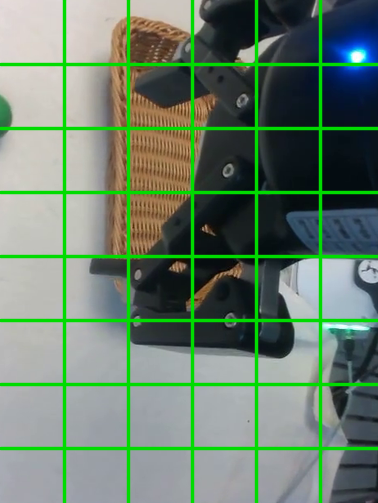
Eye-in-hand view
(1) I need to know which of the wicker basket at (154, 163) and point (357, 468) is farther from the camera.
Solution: point (357, 468)
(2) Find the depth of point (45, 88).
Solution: 0.497 m
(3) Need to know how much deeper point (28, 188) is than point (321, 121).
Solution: 0.374 m
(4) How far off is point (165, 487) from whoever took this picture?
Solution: 0.574 m
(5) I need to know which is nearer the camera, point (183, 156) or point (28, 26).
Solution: point (28, 26)
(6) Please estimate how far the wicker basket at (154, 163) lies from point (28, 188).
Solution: 0.151 m
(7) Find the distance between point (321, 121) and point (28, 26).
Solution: 0.463 m
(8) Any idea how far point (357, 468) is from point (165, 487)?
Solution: 0.434 m
